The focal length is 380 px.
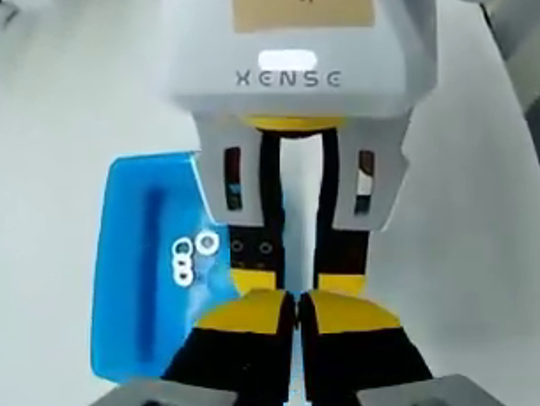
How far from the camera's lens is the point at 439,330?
0.24 m

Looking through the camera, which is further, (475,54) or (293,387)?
(475,54)

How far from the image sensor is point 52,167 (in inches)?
13.99

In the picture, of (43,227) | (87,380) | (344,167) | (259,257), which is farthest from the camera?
(43,227)

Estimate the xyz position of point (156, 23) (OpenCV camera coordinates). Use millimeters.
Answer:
(-140, -207, 395)

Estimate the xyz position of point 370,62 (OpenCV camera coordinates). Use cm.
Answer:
(1.8, -2.4, 6.0)

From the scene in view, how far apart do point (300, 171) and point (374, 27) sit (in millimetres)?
241

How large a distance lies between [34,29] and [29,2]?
0.11 metres

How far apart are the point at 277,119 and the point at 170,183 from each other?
0.24 metres

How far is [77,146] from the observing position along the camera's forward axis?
357mm

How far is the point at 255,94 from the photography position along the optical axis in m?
0.07

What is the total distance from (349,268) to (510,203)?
183mm

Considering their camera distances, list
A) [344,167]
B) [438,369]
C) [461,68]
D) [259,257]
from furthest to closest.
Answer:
[461,68], [438,369], [259,257], [344,167]

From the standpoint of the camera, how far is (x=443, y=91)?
294 millimetres

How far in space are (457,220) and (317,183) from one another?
11.4 cm

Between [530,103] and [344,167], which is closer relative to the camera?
[344,167]

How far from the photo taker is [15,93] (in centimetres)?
41.5

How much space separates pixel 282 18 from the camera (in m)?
0.06

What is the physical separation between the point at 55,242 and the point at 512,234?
15.79 inches

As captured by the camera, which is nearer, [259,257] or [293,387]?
[259,257]

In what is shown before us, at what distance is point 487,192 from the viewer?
260mm

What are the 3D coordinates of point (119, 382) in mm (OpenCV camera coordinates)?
(-100, 125, 218)

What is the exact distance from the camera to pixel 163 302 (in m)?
0.28
